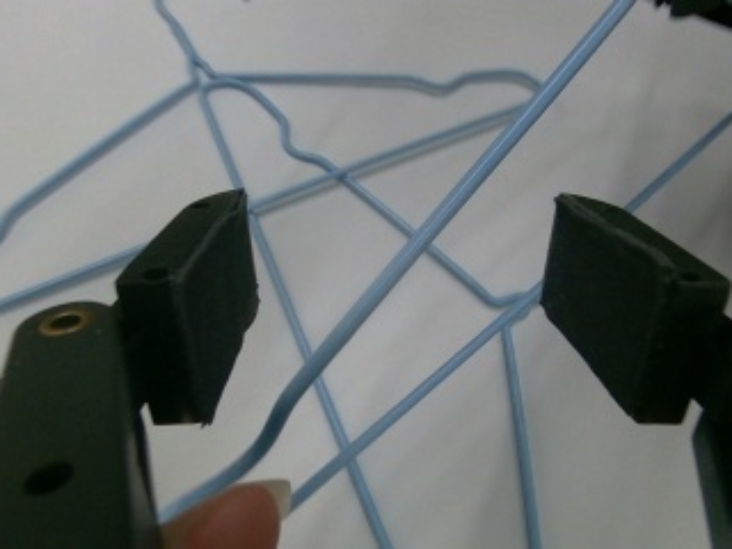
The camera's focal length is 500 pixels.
Which would the camera see as farther away: the spot at (522, 33) or the spot at (78, 161)? The spot at (522, 33).
Which would the camera see as farther away: the spot at (481, 337) or the spot at (586, 252)? The spot at (481, 337).
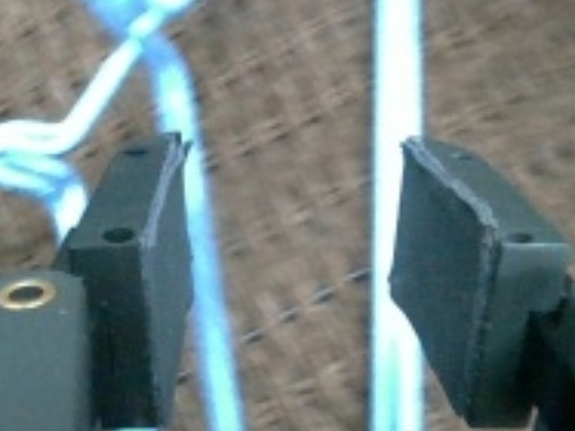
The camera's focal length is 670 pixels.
Which would the camera see as farther away: the spot at (136, 343) or the spot at (527, 115)? The spot at (527, 115).
Which would the camera see as farther away: the spot at (109, 263) or the spot at (435, 232)? The spot at (435, 232).
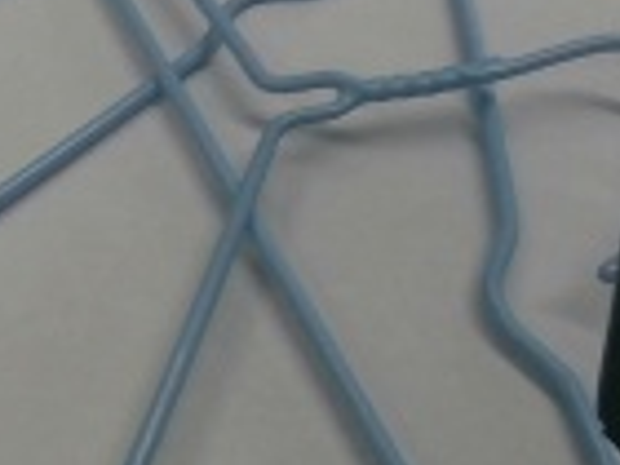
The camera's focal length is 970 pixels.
Which would the camera see as farther away: the spot at (502, 68) or the spot at (241, 290)? The spot at (502, 68).
Which would the camera see as farther away: the spot at (6, 166) or the spot at (59, 458)? The spot at (6, 166).
